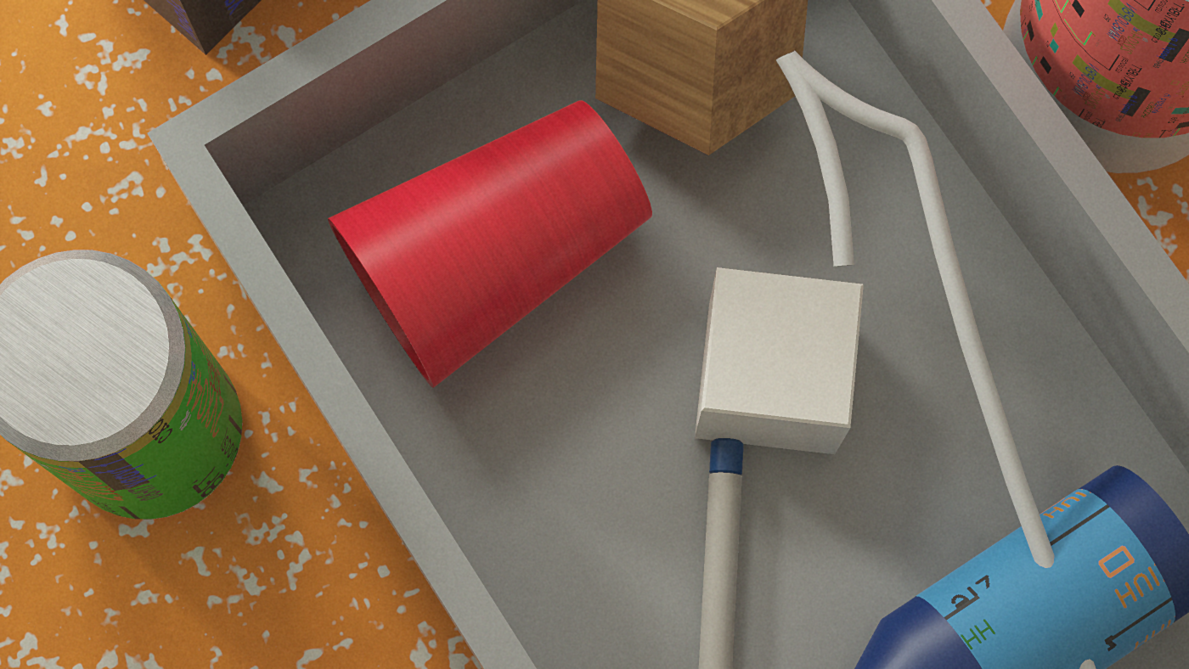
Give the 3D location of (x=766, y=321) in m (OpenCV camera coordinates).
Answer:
(0.058, -0.004, 0.737)

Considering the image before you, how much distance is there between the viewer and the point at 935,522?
30.36 inches

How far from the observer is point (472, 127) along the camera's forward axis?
0.81m

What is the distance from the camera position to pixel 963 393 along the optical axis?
782 millimetres

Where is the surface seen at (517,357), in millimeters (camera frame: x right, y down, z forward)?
(-27, 8, 785)

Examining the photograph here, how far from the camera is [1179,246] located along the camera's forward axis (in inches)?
31.43

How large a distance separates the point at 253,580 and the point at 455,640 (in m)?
0.07

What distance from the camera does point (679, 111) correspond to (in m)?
0.76

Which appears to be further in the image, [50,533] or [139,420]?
[50,533]

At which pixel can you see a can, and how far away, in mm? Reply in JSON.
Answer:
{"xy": [113, 385], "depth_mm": 660}

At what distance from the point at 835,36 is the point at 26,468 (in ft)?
1.09

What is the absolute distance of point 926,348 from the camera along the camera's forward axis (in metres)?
0.79

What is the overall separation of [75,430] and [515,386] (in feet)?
0.59

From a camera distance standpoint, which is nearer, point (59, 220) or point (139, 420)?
point (139, 420)

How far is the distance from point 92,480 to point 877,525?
0.27 metres

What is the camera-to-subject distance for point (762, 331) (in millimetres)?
736

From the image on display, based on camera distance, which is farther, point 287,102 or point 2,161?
point 2,161

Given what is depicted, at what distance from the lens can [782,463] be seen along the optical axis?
2.546 ft
